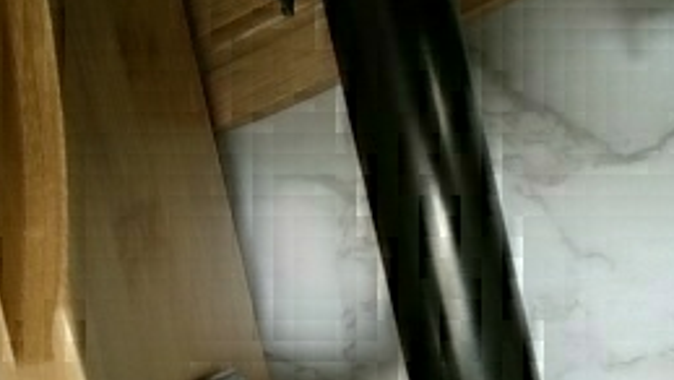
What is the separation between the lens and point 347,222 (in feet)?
0.729

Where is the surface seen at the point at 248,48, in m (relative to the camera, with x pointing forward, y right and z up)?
(0.207, -0.023, 0.037)

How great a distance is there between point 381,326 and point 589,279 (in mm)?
58

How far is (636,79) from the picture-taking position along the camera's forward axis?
21.0cm

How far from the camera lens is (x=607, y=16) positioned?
0.210m

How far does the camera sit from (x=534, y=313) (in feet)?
0.718

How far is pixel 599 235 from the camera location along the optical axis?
0.215 m

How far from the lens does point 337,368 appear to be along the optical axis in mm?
226

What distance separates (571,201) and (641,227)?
0.064 ft

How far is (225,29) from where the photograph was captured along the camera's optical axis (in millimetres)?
207

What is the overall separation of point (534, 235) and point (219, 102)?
0.091 m

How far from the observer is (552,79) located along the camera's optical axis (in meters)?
0.213

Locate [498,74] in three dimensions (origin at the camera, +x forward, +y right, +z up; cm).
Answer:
(21.4, 4.3, 3.1)

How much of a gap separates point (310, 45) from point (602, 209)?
0.089 m

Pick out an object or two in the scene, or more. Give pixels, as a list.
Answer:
- black bar handle (425, 186)
